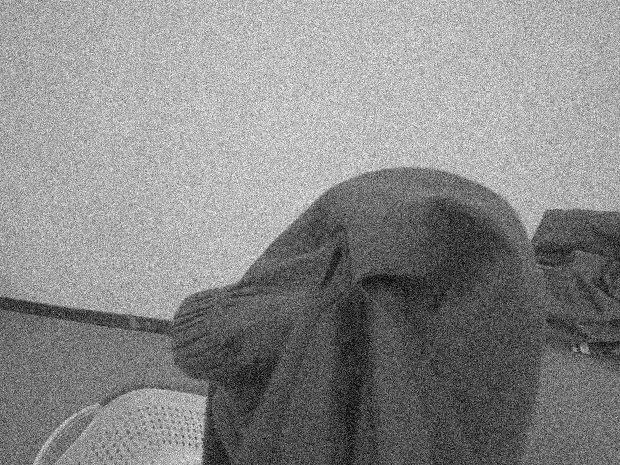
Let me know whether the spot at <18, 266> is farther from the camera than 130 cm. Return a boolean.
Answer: false
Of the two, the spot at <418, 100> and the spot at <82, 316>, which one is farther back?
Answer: spot at <82, 316>
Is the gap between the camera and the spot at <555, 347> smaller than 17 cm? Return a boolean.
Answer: false
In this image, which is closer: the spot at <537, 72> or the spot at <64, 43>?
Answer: spot at <537, 72>
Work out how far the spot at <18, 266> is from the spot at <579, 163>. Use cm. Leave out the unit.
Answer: 121.9
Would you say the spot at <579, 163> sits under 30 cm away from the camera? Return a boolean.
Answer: false
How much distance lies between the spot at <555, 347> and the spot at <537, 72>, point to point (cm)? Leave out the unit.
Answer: 35.8
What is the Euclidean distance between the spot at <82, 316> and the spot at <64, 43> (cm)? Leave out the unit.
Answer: 64.9
